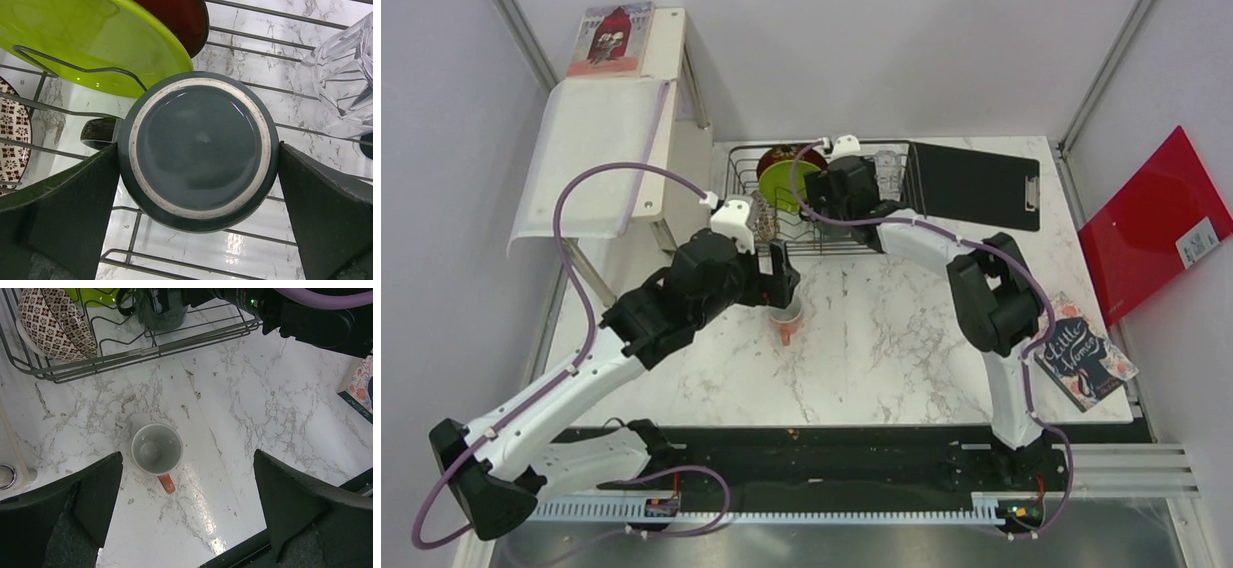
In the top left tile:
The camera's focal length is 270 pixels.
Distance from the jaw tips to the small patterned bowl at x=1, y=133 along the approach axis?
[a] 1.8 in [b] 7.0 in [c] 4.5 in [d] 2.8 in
a
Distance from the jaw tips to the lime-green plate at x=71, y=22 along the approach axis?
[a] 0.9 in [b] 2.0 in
b
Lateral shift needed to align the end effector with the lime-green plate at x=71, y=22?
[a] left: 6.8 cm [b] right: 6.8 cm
a
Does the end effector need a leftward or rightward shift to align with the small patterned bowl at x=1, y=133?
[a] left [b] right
a
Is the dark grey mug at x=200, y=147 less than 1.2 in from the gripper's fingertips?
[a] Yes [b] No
a
